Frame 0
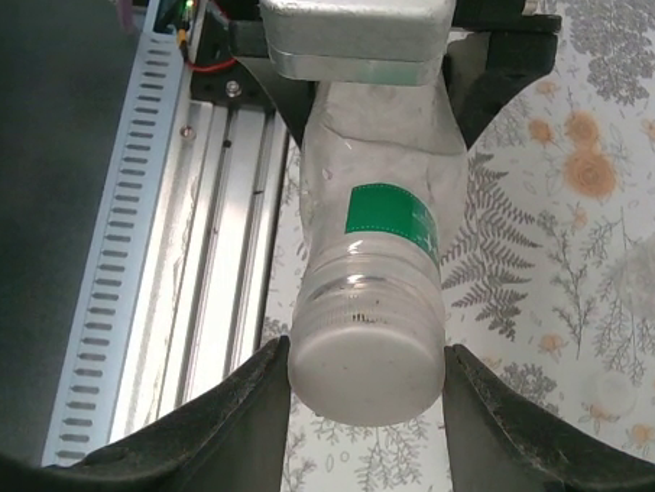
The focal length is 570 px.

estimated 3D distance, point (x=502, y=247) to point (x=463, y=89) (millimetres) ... 258
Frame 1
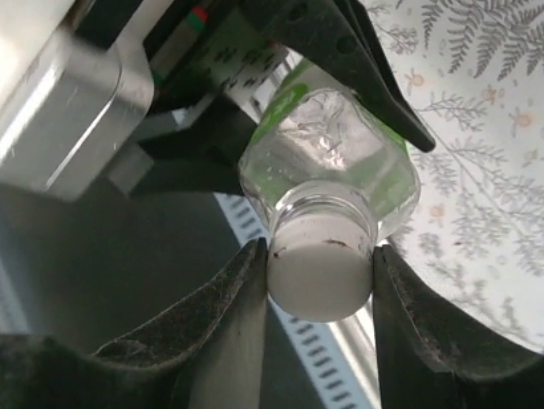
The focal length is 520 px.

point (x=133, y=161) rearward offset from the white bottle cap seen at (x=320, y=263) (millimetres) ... 48
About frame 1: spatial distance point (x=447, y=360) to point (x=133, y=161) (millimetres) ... 140
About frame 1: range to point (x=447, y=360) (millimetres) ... 67
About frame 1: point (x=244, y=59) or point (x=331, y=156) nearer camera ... point (x=331, y=156)
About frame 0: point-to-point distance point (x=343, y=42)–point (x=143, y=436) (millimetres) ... 90
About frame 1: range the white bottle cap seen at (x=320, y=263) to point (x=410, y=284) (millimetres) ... 34
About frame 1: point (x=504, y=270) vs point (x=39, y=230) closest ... point (x=504, y=270)
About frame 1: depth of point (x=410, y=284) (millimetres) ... 105
